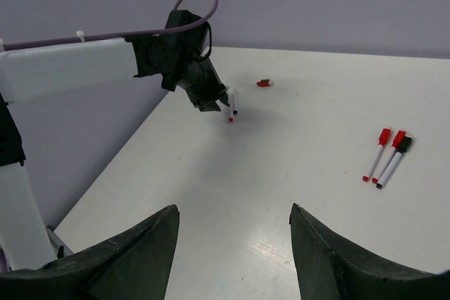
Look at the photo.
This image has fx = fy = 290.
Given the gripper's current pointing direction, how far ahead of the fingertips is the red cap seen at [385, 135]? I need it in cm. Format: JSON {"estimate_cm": 29.8}
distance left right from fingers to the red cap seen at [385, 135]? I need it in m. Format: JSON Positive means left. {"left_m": -0.248}
